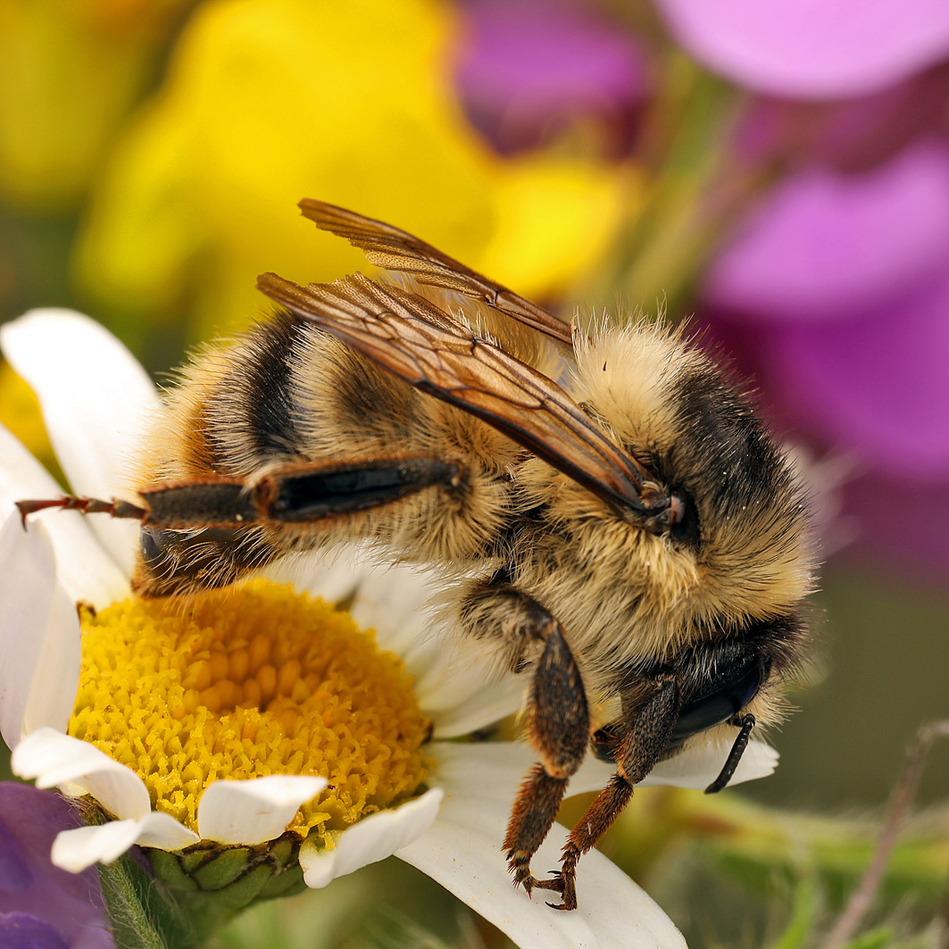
I'd like the distance from the camera to the bumblebee. Answer in cm.
4.2 cm, roughly.

